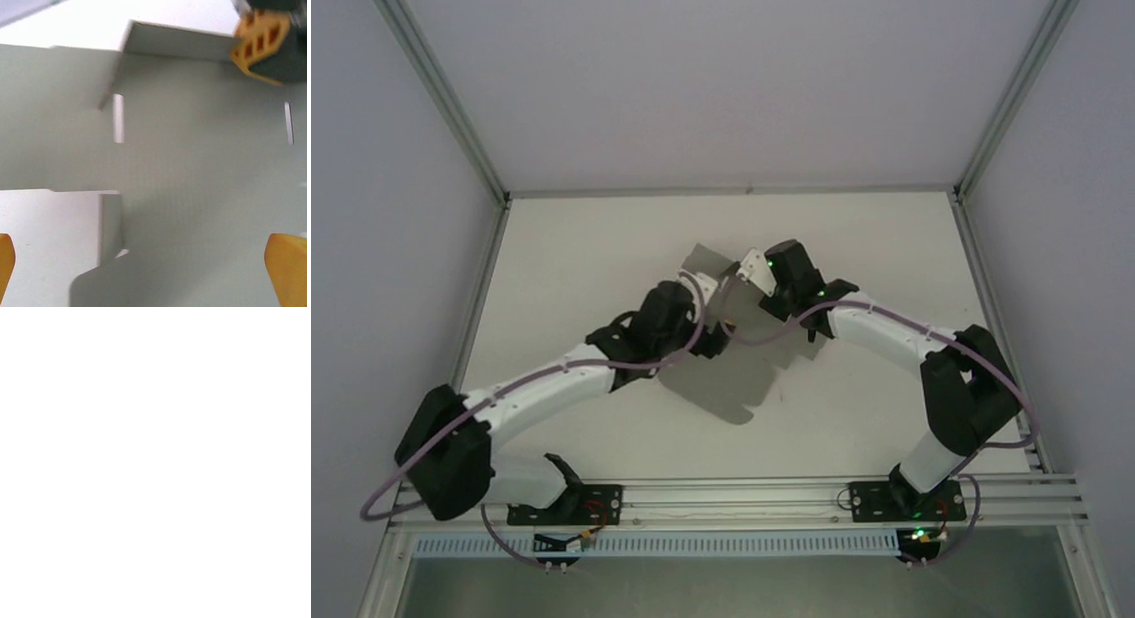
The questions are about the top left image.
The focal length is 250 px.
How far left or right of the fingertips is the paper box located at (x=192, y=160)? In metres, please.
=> 0.035m right.
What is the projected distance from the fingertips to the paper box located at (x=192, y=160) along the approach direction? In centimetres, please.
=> 9.2cm.
